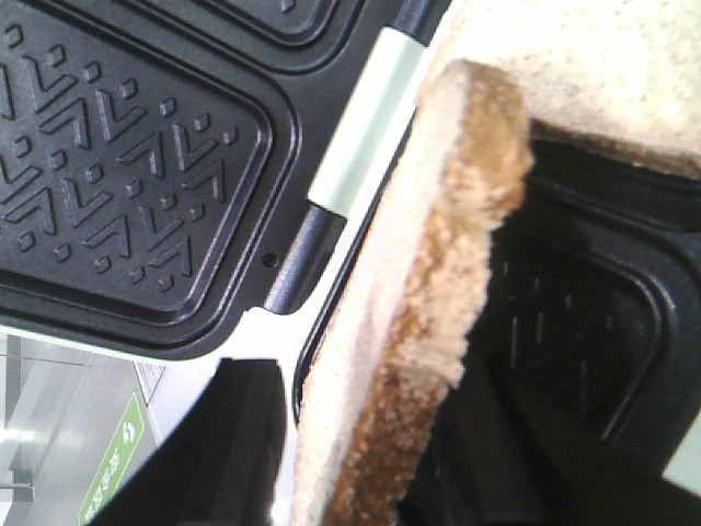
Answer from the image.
Operator: how much deeper in the frame is the spot at [152, 58] than the spot at [555, 460]
In mm, please. Digits only.
Robot: 110
Operator: Depth estimate for the spot at [41, 145], please. In mm, please. Digits only.
Robot: 188
Operator: Nearer to camera: the spot at [306, 290], or the spot at [581, 378]?
Robot: spot at [581, 378]
